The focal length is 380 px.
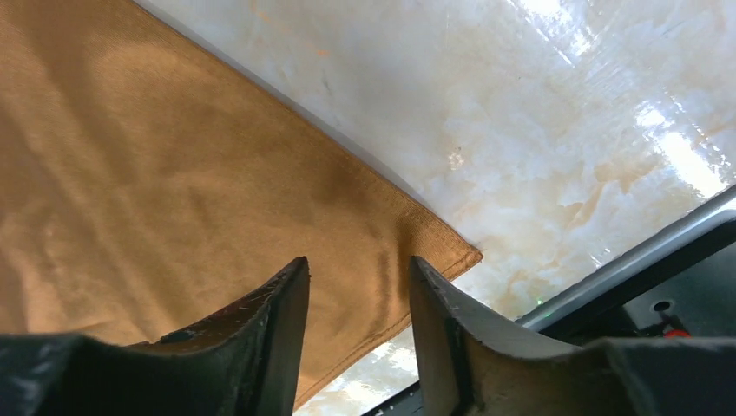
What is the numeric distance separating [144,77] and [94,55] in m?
0.018

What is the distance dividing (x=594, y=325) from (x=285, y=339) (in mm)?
160

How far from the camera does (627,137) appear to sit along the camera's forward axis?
140 mm

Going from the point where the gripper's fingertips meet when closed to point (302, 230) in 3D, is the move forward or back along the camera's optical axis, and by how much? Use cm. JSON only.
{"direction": "forward", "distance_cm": 2.3}

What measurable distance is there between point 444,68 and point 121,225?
0.524 feet

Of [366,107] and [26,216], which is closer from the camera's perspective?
[366,107]

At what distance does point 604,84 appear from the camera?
0.426 feet

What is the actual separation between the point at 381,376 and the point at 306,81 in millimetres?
181

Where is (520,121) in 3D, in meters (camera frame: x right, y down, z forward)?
(0.056, -0.033, 0.139)

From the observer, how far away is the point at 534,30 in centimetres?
12.2

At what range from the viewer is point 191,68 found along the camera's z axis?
0.437ft

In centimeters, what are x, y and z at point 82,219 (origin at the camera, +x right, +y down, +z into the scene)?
(-13.4, 0.4, 17.3)

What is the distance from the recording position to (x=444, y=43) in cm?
12.5

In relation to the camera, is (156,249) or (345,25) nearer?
(345,25)

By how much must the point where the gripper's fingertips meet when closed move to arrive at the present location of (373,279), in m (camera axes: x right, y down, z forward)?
(0.007, 0.014, 0.037)

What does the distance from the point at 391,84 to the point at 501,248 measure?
0.090 meters

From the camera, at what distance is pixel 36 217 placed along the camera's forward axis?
0.572 feet

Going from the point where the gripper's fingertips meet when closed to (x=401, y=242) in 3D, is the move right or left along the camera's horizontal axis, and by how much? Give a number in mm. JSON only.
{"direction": "right", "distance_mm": 19}

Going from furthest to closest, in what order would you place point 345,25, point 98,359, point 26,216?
point 26,216 > point 345,25 > point 98,359

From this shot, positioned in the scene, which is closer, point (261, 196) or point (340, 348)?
point (261, 196)

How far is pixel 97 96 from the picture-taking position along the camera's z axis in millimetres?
141

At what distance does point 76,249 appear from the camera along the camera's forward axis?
0.604 ft

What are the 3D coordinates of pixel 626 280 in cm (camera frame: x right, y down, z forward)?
(12.3, 3.3, 17.7)

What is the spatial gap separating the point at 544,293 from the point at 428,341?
0.113 m

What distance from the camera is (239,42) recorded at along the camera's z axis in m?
0.128

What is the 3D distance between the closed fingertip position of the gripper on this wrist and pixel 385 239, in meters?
0.027

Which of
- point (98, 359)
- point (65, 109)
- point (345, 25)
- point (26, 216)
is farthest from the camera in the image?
point (26, 216)
